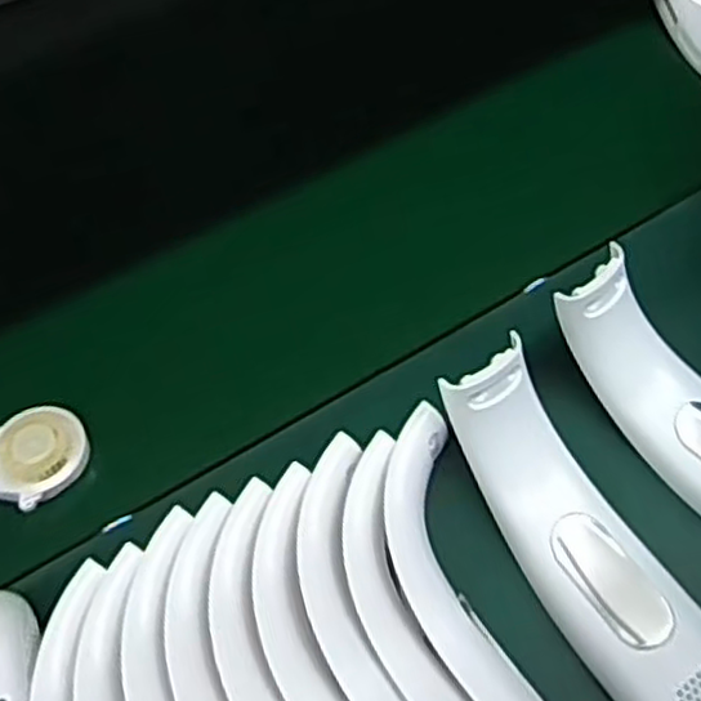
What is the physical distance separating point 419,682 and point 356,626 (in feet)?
0.10

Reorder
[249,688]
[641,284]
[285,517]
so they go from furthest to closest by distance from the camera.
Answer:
[641,284], [285,517], [249,688]

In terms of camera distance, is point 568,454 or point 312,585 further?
point 568,454

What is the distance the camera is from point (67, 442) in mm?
437

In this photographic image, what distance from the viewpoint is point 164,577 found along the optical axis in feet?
1.18

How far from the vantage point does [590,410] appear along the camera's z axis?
0.41 meters

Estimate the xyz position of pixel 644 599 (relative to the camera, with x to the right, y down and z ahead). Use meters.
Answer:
(0.121, 0.101, 0.361)

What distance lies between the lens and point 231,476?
376mm

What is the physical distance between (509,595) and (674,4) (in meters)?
0.40

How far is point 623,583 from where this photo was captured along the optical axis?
36.4 cm

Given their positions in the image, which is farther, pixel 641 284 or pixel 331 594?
pixel 641 284

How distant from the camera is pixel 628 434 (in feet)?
1.33

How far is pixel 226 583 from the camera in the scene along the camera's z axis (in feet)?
1.16

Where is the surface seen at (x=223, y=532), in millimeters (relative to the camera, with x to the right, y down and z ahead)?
(-51, 73, 364)

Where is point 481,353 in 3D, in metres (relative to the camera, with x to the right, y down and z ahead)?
(0.058, 0.001, 0.380)

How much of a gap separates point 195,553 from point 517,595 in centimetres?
13.9

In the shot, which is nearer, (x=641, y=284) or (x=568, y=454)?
(x=568, y=454)

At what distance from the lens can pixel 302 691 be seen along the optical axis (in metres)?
0.33

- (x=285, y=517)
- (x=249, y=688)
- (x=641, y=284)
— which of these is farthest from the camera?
(x=641, y=284)

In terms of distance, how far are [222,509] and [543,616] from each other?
0.472ft

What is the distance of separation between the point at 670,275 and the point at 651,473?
0.19m

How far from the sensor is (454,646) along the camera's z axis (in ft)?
1.10

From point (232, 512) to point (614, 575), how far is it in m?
0.16
